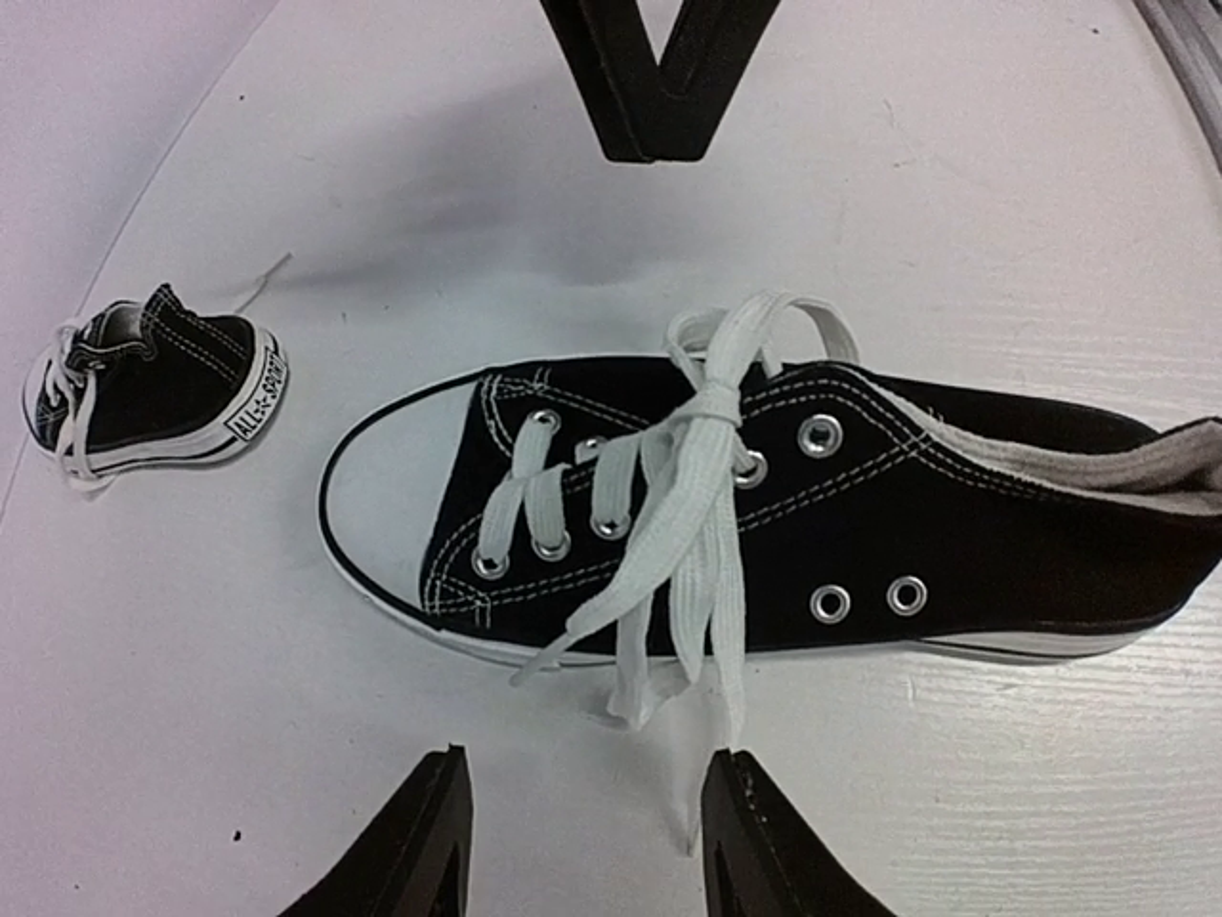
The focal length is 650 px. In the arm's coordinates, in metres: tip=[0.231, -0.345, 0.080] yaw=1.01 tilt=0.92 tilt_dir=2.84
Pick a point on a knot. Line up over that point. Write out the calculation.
Knot: pixel (715, 402)
Going straight down, the gripper lands at: (689, 754)
Error right in the image ≈ 0.021 m
Error up in the image ≈ 0.071 m
Image right, in the arm's axes = (cos(yaw), sin(yaw)) = (cos(1.01), sin(1.01)) = (0.532, 0.847)
Image up, in the arm's axes = (-sin(yaw), cos(yaw)) = (-0.847, 0.532)
Move = error right × image right + error up × image up = 0.021 × (0.532, 0.847) + 0.071 × (-0.847, 0.532) = (-0.049, 0.056) m
New position = tip + move = (0.231, -0.345) + (-0.049, 0.056) = (0.182, -0.289) m
Length of the move = √((-0.049)² + 0.056²) = 0.074 m
Already lined up (within 0.02 m)? 0.074 ≥ 0.02, so no
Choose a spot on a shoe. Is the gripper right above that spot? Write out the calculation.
Shoe: pixel (524, 507)
Going straight down, the gripper lands at: (689, 754)
Error right in the image ≈ -0.030 m
Error up in the image ≈ 0.060 m
Image right, in the arm's axes = (cos(yaw), sin(yaw)) = (cos(1.01), sin(1.01)) = (0.532, 0.847)
Image up, in the arm's axes = (-sin(yaw), cos(yaw)) = (-0.847, 0.532)
Move = error right × image right + error up × image up = -0.030 × (0.532, 0.847) + 0.060 × (-0.847, 0.532) = (-0.067, 0.007) m
New position = tip + move = (0.231, -0.345) + (-0.067, 0.007) = (0.164, -0.338) m
Length of the move = √((-0.067)² + 0.007²) = 0.067 m
Lined up (within 0.02 m)? 0.067 ≥ 0.02, so no
